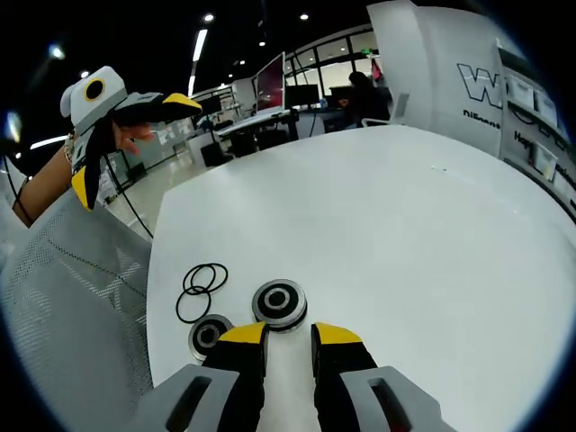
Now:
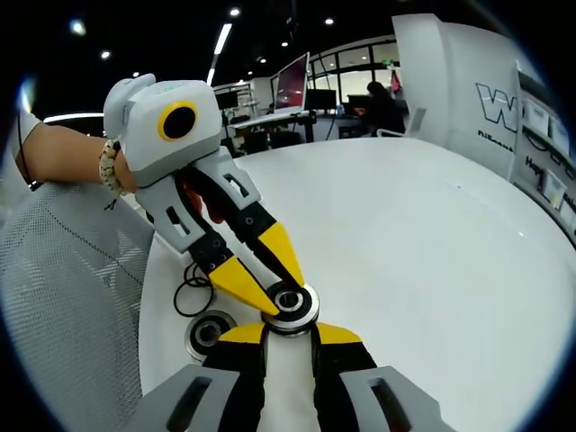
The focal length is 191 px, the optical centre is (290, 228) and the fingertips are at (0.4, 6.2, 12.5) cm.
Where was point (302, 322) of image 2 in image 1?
[291, 317]
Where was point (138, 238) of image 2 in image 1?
[136, 253]
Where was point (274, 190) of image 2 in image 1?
[264, 192]
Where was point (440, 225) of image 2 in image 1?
[427, 210]
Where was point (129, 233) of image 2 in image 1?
[127, 250]
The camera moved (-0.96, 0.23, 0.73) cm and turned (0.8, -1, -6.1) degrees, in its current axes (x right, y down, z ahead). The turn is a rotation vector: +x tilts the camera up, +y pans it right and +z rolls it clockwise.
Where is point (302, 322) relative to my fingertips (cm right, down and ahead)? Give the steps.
Same point in image 1: (291, 317)
Lens distortion: too large to triangulate
Depth by eye ≈ 11.2 cm
Right of the camera ≈ 0.8 cm
Down from the camera ≈ 6.1 cm
Offset = (right, down, depth) − fingertips = (0.8, 6.1, 11.2) − (0.4, 6.2, 12.5) = (0.4, -0.1, -1.3) cm
Would closing now pinch that exact spot? yes
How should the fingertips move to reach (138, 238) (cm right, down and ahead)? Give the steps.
Same point in image 1: (136, 253)
Lens distortion: too large to triangulate
Depth by eye ≈ 22.5 cm
Right of the camera ≈ -23.5 cm
Down from the camera ≈ 1.5 cm
Offset = (right, down, depth) − fingertips = (-23.5, 1.5, 22.5) − (0.4, 6.2, 12.5) = (-23.9, -4.7, 10.0) cm
Would closing now pinch that exact spot? no
